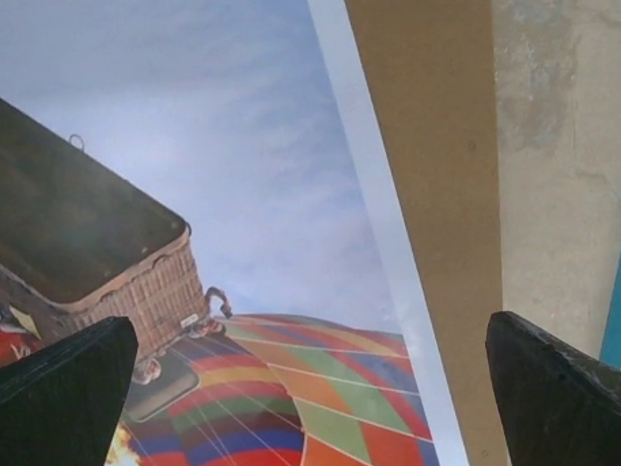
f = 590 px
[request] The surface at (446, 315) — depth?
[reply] 313 millimeters
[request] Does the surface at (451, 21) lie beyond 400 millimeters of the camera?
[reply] No
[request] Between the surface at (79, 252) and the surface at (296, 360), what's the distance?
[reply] 123 millimeters
